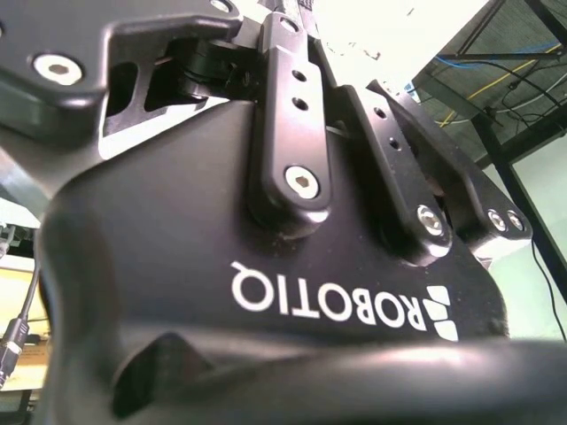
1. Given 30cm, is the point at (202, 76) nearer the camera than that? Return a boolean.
True
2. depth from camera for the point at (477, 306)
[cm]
Around 8.4cm.
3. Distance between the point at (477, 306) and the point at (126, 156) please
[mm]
~86mm
